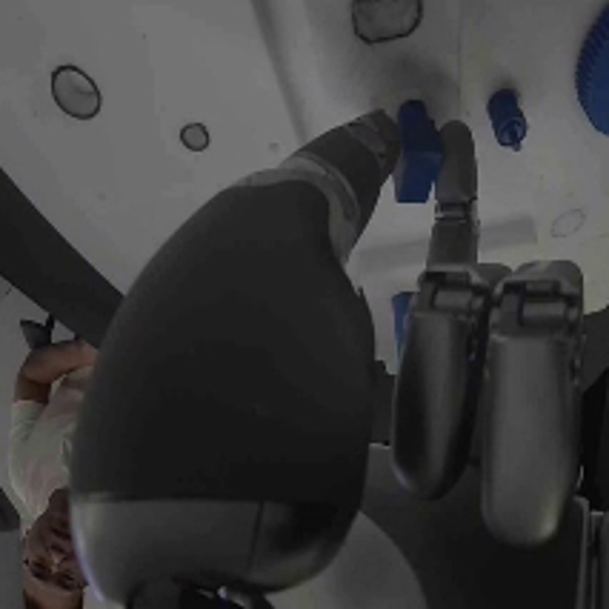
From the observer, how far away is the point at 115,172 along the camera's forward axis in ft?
0.542

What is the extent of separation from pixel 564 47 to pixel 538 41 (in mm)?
12

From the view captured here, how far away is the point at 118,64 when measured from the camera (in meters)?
0.122

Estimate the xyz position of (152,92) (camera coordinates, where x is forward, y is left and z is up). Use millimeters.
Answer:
(132, 60, 61)

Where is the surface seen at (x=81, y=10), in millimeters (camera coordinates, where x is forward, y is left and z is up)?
(105, 80, 75)

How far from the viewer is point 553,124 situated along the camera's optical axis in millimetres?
138

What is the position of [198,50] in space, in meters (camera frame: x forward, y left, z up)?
(0.118, 0.039, 0.068)

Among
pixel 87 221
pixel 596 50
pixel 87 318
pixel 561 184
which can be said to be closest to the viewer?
pixel 596 50

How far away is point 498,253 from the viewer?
19.2 centimetres

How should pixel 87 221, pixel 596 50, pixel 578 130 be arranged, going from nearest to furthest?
pixel 596 50 < pixel 578 130 < pixel 87 221

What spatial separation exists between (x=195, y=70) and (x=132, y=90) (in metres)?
0.028

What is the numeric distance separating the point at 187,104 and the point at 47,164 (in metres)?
0.088

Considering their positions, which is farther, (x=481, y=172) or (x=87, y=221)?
(x=87, y=221)

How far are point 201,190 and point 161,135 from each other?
3.0 centimetres

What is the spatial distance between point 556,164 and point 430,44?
0.096 m

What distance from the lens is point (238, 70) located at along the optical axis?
124 millimetres

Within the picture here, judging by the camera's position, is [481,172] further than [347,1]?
Yes

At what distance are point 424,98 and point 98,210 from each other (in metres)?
0.166

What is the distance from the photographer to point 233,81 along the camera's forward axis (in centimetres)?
12.8

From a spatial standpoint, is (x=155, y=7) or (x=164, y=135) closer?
(x=155, y=7)

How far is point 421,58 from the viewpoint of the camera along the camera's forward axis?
115mm

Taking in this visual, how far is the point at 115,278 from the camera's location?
249mm

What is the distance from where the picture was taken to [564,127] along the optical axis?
13.8cm
